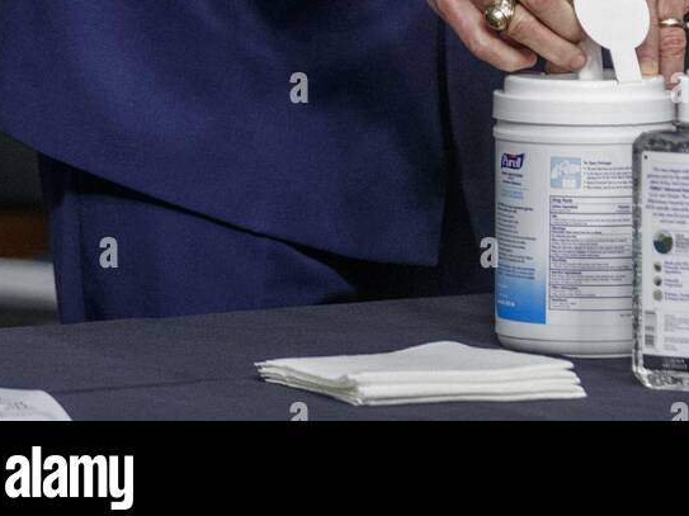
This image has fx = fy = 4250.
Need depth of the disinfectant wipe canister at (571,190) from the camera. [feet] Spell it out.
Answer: Nine feet
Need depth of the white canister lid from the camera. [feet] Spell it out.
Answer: Nine feet
